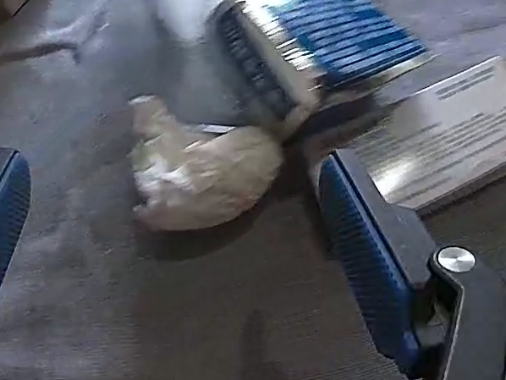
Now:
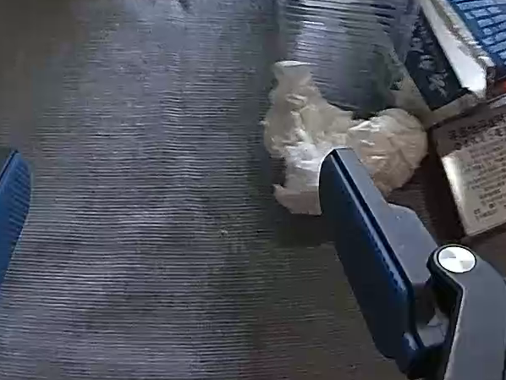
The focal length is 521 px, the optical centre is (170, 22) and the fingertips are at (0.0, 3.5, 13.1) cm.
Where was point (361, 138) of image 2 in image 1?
[191, 158]
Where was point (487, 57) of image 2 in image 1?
[315, 67]
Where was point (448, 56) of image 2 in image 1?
[276, 72]
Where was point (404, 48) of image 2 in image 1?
[244, 70]
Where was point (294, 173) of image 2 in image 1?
[143, 193]
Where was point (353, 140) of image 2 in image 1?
[186, 160]
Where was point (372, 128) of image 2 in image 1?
[200, 148]
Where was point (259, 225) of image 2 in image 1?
[138, 243]
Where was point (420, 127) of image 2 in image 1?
[269, 141]
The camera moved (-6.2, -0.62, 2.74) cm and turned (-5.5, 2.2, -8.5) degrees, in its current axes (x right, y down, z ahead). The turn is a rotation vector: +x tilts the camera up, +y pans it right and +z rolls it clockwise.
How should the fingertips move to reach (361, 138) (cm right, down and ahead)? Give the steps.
Match in image 1: (191, 158)
Lens distortion: noticeable, but triangulation still works here
Corrected for the turn = (191, 158) rotated by (5.5, -2.2, 8.5) degrees = (155, 106)
Shift in x = 155 - 361 = -206 px
Pixels from centre = 155 - 170 = -15 px
Depth = (focal length · move right - pixels from centre · move ahead) / shift = (521 · (-6.2) - (-15) · 2.74) / (-206) = (-3230.2 - (-41.1)) / (-206) = -3189.1 / (-206) = 15.5 cm
Right of the camera ≈ 6.1 cm
Down from the camera ≈ 3.7 cm
Offset = (right, down, depth) - fingertips = (6.1, 3.7, 15.5) - (0.0, 3.5, 13.1) = (6.1, 0.2, 2.4) cm
Would the fingertips close on that exact spot? no
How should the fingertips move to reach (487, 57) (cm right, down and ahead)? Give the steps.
Match in image 1: (315, 67)
Lens distortion: too large to triangulate
Depth ≈ 14.5 cm
Right of the camera ≈ 10.2 cm
Down from the camera ≈ 1.1 cm
Offset = (right, down, depth) - fingertips = (10.2, 1.1, 14.5) - (0.0, 3.5, 13.1) = (10.2, -2.4, 1.4) cm
Would the fingertips close on that exact spot? no
